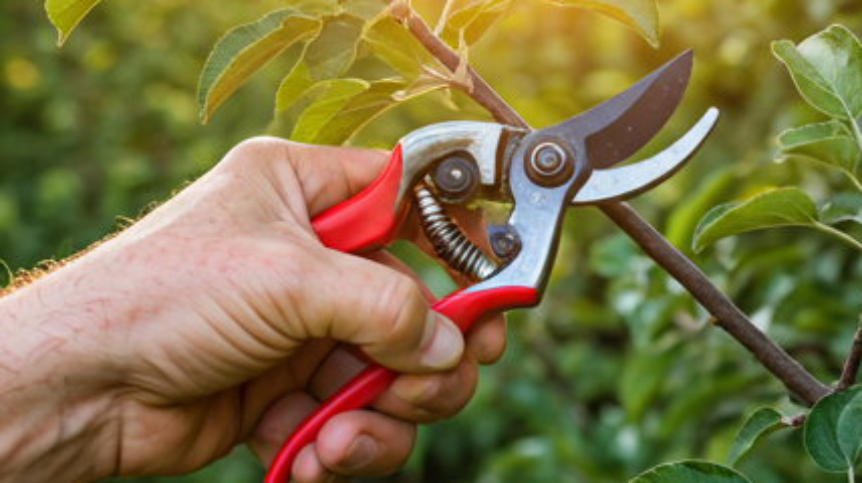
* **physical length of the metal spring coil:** 4 cm
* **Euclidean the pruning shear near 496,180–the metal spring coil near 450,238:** 3 cm
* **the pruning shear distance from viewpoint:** 43 cm
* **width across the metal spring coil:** 1 cm
